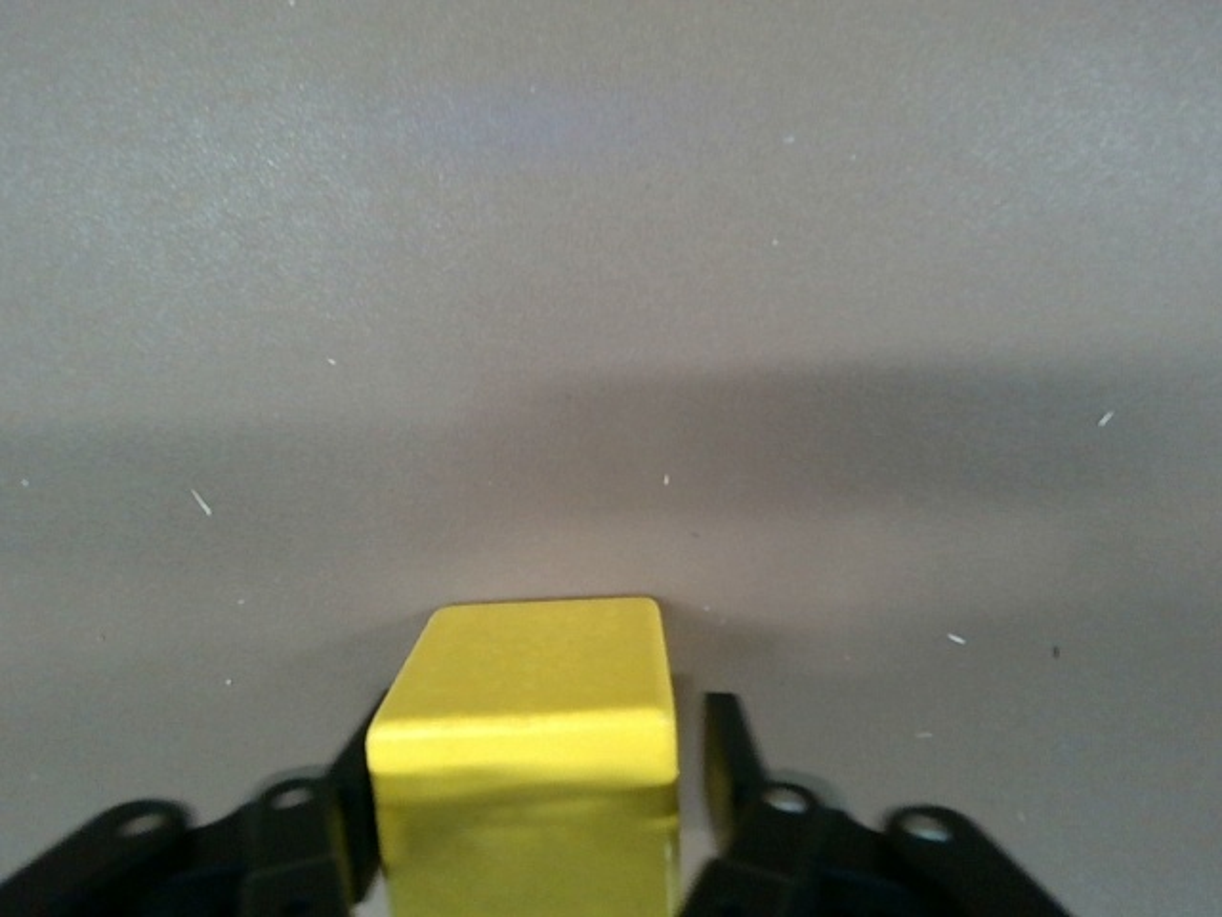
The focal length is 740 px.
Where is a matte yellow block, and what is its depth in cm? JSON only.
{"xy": [524, 749], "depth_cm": 11.8}
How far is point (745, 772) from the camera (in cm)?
12.3
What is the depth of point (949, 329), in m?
0.15
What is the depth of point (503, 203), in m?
0.15
